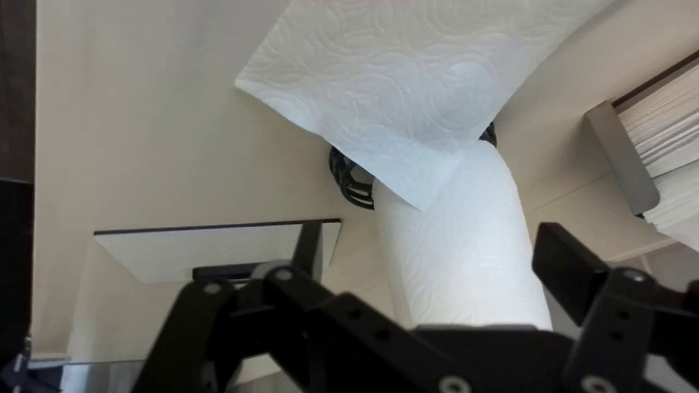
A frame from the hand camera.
> In this picture, how far from the camera is the point at 448,208 in cm? Reply in plain English.
The camera sees the point at 448,208 at a depth of 31 centimeters.
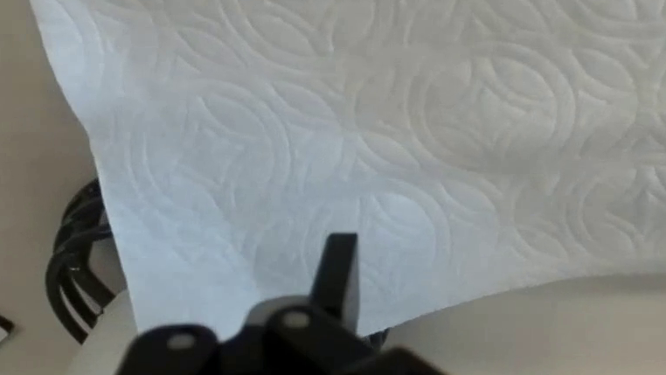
> In this picture, how far from the camera is the point at 208,118 in cm? Reply in plain English.
The camera sees the point at 208,118 at a depth of 24 centimeters.
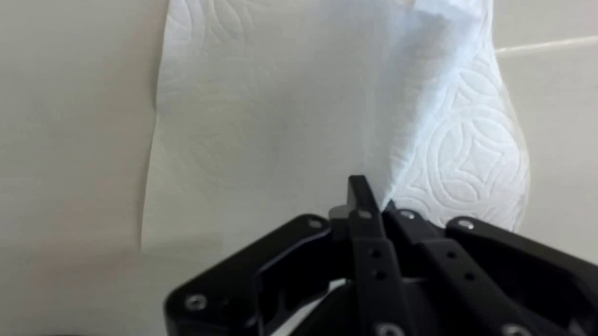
> In this picture, how far from the camera is the counter near 69,113 in cm? Reply in plain English.
The camera sees the counter near 69,113 at a depth of 19 centimeters.
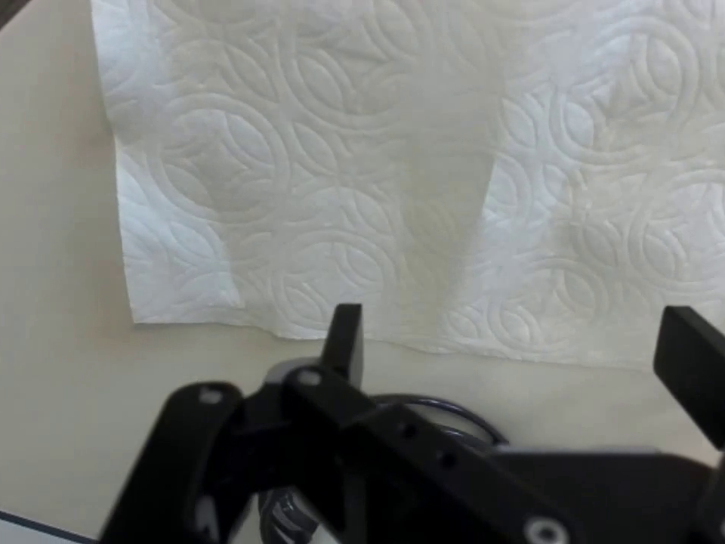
> In this picture, how far from the camera is the napkin near 385,174 in cm? Reply in plain English.
The camera sees the napkin near 385,174 at a depth of 23 centimeters.
